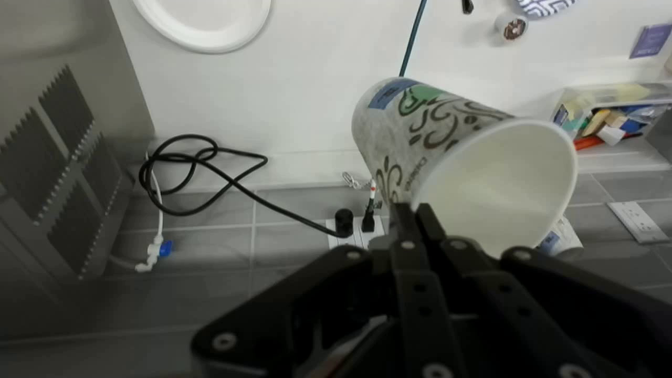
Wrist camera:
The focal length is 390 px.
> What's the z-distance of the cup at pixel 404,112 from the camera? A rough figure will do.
about 196 mm
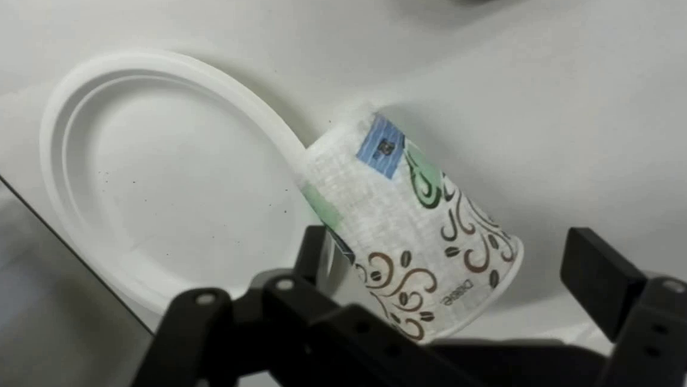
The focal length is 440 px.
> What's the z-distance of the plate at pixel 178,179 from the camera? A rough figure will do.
about 330 mm
